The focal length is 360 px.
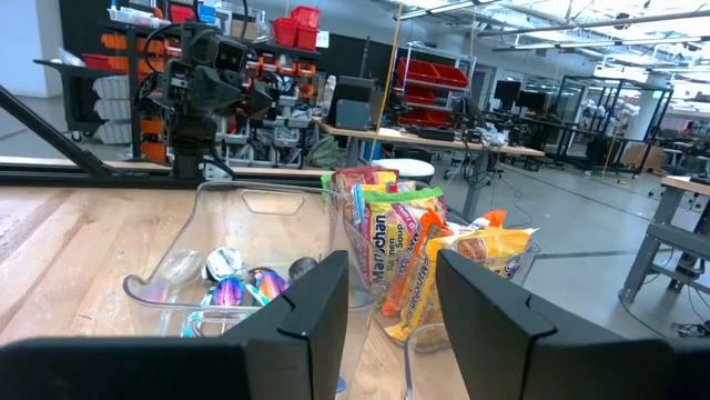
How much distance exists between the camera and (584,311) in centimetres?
208.2

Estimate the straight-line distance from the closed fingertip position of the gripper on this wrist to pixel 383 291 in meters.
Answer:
0.290

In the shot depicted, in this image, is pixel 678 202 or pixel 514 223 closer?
pixel 678 202

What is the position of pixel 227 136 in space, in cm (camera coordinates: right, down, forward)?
(-79.2, -40.3, 218.9)

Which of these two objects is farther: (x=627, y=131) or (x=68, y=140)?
(x=627, y=131)

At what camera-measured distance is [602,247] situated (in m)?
3.099

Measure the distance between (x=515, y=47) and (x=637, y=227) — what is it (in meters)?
3.019

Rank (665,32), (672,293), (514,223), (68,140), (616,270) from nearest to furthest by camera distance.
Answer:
(68,140), (672,293), (616,270), (514,223), (665,32)

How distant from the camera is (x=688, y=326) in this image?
205.2cm

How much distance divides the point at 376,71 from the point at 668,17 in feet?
12.889

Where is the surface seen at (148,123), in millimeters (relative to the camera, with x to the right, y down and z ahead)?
(-1393, -519, 2363)

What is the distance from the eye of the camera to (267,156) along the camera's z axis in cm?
234.8

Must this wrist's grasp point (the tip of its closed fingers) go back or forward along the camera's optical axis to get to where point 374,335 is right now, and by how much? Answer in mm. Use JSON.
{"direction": "forward", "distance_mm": 258}

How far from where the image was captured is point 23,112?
1.831ft

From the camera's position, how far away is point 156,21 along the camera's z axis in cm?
215.2

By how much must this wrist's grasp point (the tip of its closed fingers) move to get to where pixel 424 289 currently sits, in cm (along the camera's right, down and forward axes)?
(5.1, 6.1, 21.5)

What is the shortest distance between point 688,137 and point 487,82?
287.2 centimetres

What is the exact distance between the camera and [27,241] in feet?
1.437

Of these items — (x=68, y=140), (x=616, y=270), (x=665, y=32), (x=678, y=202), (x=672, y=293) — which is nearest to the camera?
(x=68, y=140)

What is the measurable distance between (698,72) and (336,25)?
524.3cm

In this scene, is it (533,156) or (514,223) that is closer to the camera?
(533,156)

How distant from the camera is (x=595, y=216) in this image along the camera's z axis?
398.1 centimetres

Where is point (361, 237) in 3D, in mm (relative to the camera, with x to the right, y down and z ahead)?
(5, 41, 417)

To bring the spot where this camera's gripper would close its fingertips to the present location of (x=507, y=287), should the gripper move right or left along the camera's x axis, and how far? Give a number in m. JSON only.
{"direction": "right", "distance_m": 0.022}

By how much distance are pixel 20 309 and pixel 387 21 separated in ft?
17.826

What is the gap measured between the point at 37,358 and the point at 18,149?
4211 millimetres

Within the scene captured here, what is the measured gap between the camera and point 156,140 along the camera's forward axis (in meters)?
2.393
